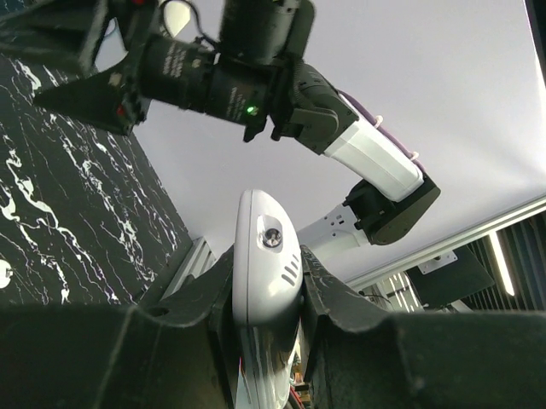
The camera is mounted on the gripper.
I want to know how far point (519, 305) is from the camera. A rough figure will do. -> 3552 millimetres
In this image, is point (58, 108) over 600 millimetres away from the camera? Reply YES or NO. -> NO
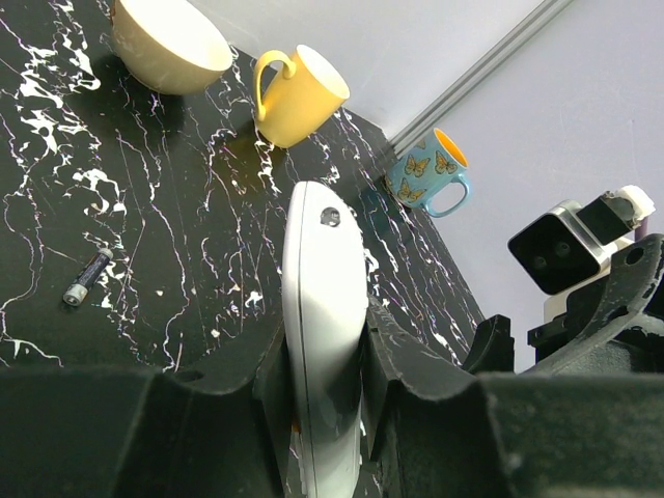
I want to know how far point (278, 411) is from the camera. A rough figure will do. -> 91 millimetres
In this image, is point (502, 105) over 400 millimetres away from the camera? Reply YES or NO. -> YES
